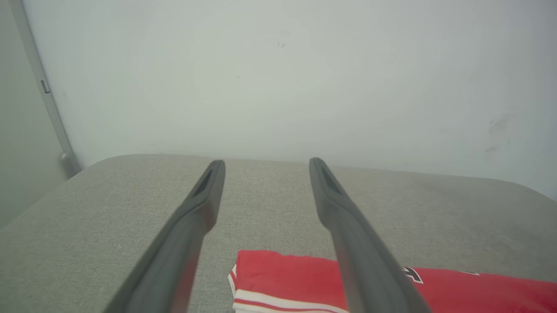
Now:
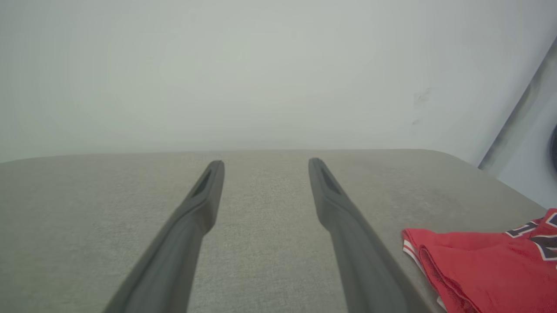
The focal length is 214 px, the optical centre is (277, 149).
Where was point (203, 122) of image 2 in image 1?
[275, 134]
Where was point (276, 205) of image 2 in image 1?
hidden
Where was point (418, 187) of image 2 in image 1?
[497, 220]
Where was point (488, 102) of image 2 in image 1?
out of view
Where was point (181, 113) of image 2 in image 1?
[257, 125]
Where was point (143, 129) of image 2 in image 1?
[224, 136]
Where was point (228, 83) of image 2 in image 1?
[302, 100]
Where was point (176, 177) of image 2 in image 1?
[263, 183]
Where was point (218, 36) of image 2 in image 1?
[299, 59]
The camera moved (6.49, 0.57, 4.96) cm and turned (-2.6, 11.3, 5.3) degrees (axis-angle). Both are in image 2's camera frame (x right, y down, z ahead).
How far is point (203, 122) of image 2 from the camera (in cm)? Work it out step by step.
Match in image 1: (275, 134)
Lens distortion: small
Corrected for the turn = (275, 134) rotated by (2.6, -11.3, -5.3) degrees = (230, 126)
Parallax in x = 230 − 203 = 27 px
Pixels from centre = 230 − 277 = -47 px
Depth = (focal length × move right − pixels from centre × move ahead) ÷ parallax = (214 × 6.49 − (-47) × 4.96) ÷ 27 = (1388.86 − (-233.12)) ÷ 27 = 1621.98 ÷ 27 = 60.1 cm
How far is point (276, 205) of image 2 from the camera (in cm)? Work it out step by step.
Match in image 1: hidden, so can't triangulate
Estimated depth ≈ 31.1 cm
